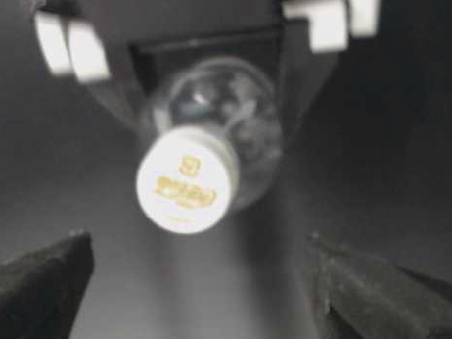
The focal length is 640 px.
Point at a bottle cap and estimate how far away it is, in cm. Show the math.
Location: (186, 179)
Edges: (159, 227), (215, 136)
Size in the image = sqrt((215 - 159)^2 + (227 - 136)^2) = 107 px
True size: about 3.6 cm
Depth = focal length * true size / size in the image = 640 * 3.6 / 107 = 21.5 cm
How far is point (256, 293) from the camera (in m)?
0.425
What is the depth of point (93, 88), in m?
0.313
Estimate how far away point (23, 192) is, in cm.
42.7
